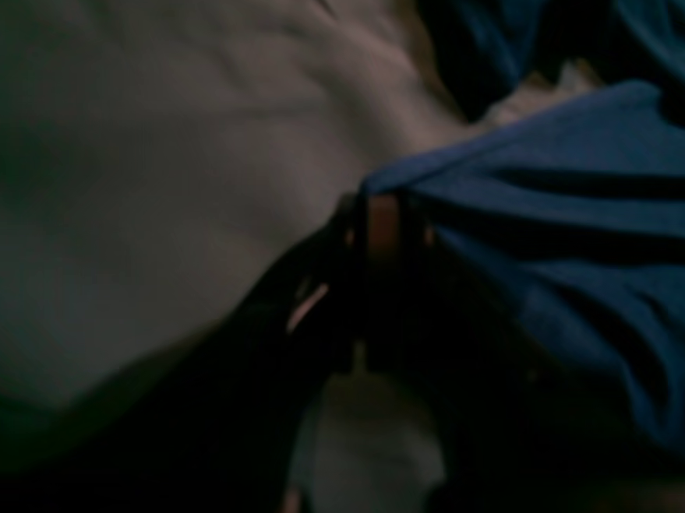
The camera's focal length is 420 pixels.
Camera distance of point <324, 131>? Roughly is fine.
16 cm.
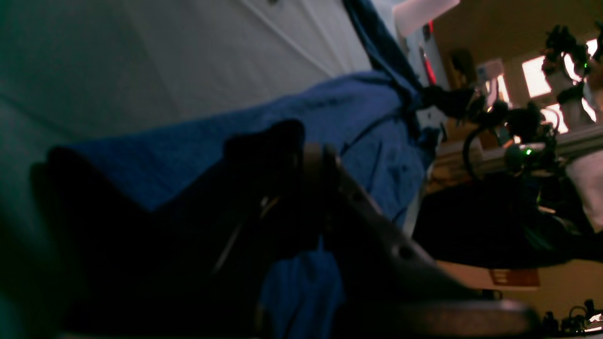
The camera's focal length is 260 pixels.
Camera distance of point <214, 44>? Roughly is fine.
19 cm.
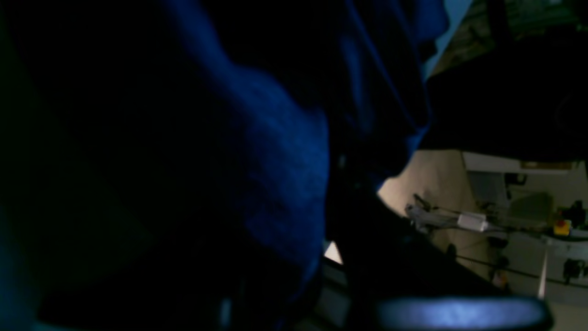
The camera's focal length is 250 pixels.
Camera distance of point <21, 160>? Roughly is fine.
7 cm.
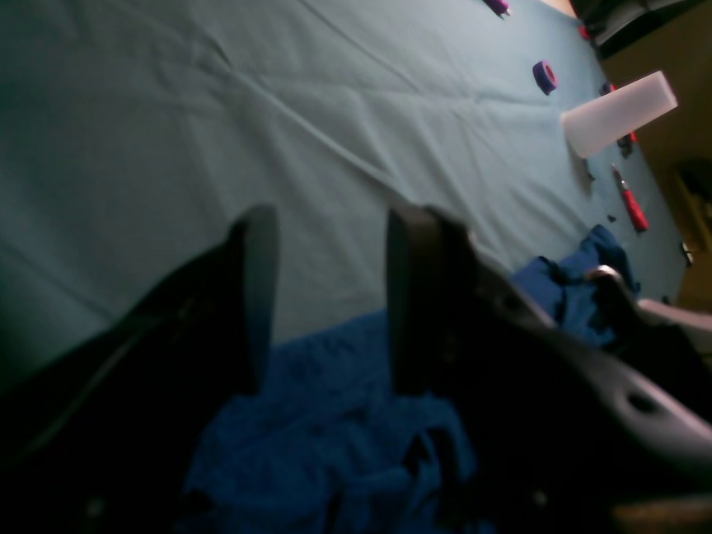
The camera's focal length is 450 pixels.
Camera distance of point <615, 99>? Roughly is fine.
70 cm.
